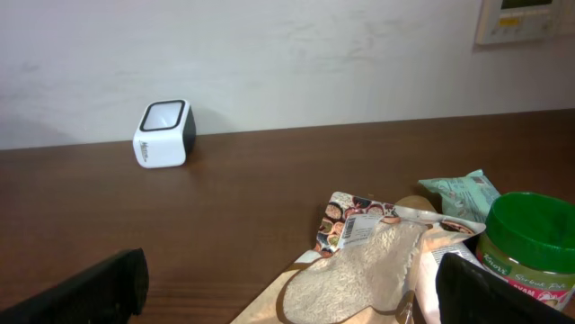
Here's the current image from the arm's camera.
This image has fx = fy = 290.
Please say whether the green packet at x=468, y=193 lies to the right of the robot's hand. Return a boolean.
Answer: True
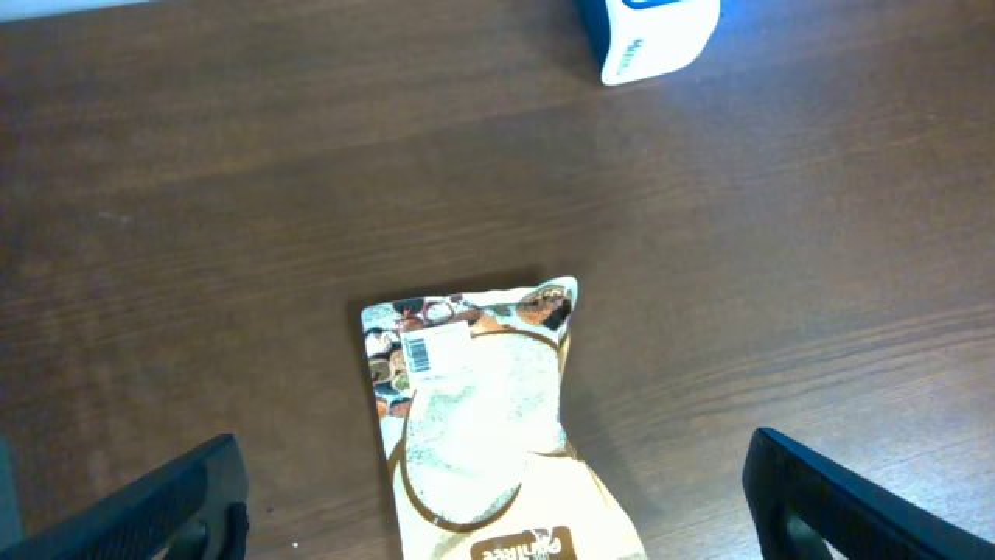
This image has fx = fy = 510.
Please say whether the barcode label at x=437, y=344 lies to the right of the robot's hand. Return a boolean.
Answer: False
